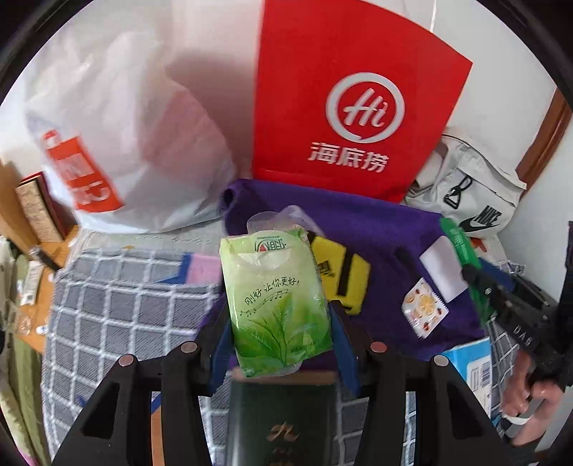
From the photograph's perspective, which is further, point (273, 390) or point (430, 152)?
point (430, 152)

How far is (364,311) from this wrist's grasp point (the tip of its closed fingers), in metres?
0.137

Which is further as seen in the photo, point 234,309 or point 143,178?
point 143,178

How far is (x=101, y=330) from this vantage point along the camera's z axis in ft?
0.563

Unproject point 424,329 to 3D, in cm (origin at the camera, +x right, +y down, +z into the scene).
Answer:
(17.6, 9.9, 22.0)

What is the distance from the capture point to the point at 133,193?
0.514 ft

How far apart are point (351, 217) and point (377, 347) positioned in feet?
0.783

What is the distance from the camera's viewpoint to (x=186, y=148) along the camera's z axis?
170 millimetres

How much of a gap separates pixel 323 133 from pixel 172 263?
22.2 centimetres

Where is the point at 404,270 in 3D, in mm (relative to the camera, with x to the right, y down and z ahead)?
(162, 28, 262)

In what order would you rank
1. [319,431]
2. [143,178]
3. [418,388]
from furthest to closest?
1. [143,178]
2. [319,431]
3. [418,388]

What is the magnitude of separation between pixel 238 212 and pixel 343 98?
0.160 meters

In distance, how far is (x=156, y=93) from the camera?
107 mm

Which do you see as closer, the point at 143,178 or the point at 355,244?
the point at 143,178

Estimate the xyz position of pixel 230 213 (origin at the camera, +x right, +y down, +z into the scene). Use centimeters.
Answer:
(-5.2, -3.5, 21.3)

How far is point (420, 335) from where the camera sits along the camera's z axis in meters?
0.217

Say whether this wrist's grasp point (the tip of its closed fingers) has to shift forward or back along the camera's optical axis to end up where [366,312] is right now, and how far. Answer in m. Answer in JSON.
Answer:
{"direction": "forward", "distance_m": 0.096}

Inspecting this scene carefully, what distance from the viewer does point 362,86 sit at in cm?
15.8

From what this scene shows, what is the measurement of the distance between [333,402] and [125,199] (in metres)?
0.240

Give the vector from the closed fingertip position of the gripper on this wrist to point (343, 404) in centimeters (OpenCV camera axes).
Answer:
(6.1, 12.1, 4.4)

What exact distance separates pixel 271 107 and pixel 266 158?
0.068 metres

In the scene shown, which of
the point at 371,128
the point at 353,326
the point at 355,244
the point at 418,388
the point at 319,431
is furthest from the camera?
the point at 355,244

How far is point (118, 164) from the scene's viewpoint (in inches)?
4.91

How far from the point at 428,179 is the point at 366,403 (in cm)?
32.3

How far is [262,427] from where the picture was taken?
113 millimetres

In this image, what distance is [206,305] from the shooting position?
0.213 m

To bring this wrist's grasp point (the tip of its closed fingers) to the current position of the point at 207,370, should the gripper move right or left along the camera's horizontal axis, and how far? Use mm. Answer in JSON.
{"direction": "left", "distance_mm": 26}
